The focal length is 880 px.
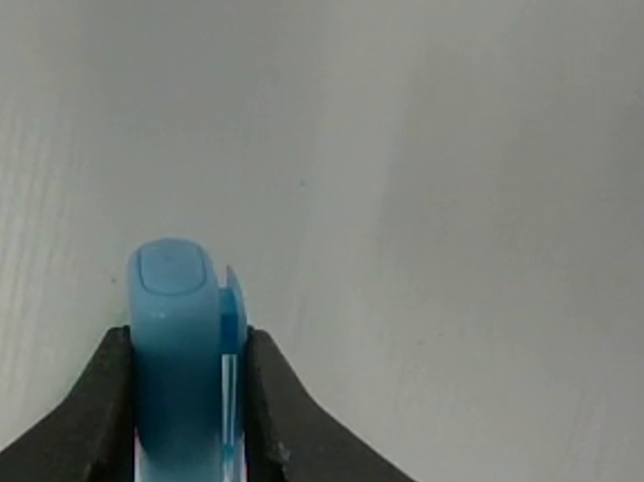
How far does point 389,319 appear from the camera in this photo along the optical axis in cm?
28.8

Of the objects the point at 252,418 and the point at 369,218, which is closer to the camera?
the point at 252,418

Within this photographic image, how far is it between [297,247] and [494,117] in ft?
0.24

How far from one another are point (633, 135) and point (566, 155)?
0.070ft

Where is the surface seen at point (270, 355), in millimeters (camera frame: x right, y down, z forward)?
(-8, 18, 135)

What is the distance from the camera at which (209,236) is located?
0.28 meters

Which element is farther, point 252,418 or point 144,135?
point 144,135

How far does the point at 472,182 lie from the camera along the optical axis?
286mm

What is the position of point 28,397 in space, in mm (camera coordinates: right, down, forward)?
(-99, 53, 285)

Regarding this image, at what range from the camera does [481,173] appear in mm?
286

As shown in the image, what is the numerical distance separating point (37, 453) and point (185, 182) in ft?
0.64

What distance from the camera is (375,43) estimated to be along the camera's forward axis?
282 mm

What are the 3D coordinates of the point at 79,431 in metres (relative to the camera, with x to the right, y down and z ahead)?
(-0.028, 0.022, 0.099)

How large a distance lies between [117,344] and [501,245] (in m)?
0.18

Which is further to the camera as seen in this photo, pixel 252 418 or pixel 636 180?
pixel 636 180

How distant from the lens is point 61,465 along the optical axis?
0.289 ft

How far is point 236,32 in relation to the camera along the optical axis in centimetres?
27.9

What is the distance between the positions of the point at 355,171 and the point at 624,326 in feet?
0.32

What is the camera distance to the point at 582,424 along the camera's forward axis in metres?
0.29

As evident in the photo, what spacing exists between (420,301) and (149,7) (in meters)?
0.13

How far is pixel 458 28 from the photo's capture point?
0.927 ft
